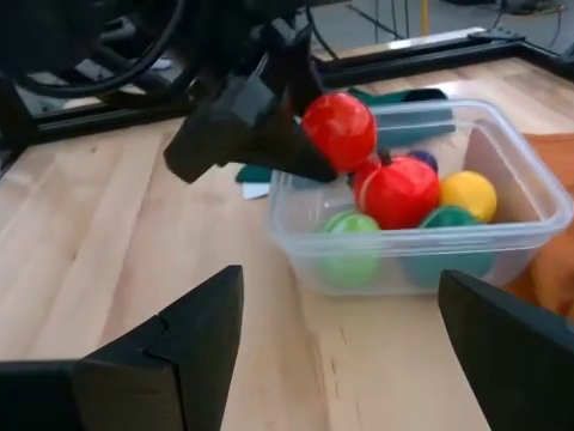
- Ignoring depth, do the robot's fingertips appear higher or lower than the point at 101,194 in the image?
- The robot's fingertips are lower in the image.
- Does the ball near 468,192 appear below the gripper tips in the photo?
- No.
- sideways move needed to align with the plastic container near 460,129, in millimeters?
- Should be 126 millimeters right.
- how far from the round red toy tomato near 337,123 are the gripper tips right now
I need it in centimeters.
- approx 16.2 centimeters
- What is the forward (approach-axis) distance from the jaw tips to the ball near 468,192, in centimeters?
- The ball near 468,192: 16.4 centimeters.
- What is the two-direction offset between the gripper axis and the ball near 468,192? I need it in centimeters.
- In the end effector's frame, pointing the fingers straight at the ball near 468,192 calls for a shift of 10.4 centimeters right and 2.1 centimeters down.
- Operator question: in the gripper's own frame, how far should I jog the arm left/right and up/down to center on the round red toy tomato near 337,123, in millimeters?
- Move the gripper 12 millimeters right and 25 millimeters up.
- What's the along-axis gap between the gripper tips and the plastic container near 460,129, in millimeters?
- 248 millimeters more.
